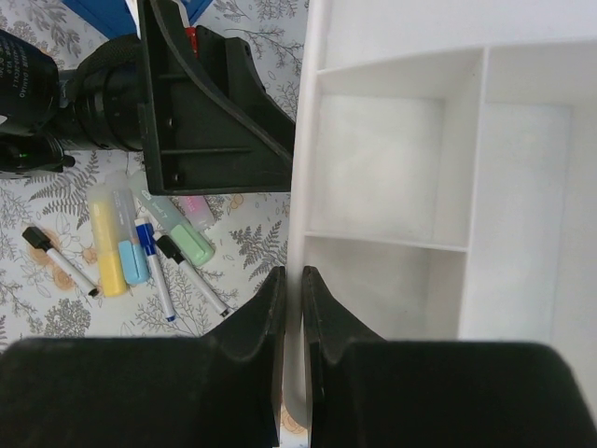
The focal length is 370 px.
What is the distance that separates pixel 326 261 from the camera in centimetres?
17.2

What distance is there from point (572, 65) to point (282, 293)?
0.144 meters

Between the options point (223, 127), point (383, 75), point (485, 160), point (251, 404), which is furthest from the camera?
point (223, 127)

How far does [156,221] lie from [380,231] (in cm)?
29.0

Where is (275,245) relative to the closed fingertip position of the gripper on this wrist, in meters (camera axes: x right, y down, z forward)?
(-0.022, -0.001, 0.221)

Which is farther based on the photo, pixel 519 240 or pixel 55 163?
pixel 55 163

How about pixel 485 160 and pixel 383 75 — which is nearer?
pixel 383 75

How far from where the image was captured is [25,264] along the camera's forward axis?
0.406m

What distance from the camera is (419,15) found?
16.1 cm

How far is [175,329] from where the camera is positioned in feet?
1.258

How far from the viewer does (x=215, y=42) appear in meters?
0.254

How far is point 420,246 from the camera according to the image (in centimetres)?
16.2

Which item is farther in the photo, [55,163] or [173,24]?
[55,163]

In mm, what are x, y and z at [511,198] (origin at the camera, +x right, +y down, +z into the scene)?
(100, -14, 171)

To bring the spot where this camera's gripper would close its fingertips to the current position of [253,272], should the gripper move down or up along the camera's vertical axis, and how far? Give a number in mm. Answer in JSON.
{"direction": "down", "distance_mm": 26}

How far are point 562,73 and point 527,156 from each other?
0.121ft

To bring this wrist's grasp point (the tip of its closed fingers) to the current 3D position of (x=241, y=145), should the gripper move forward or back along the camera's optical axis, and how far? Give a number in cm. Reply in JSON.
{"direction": "forward", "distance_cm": 5.1}

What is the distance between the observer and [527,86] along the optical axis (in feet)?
0.513

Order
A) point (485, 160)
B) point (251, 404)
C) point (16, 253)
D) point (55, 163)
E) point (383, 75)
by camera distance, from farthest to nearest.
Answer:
point (16, 253) → point (55, 163) → point (485, 160) → point (383, 75) → point (251, 404)

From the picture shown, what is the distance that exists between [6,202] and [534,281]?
19.85 inches

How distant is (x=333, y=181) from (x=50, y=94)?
0.593ft

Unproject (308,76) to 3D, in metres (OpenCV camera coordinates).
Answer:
(0.004, -0.059, 0.143)

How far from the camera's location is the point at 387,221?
0.167 meters

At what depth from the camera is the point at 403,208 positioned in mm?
167

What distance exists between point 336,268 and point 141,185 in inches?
11.05

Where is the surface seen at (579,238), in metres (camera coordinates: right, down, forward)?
(0.128, 0.005, 0.165)

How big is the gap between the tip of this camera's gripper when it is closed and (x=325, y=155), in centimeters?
5.6
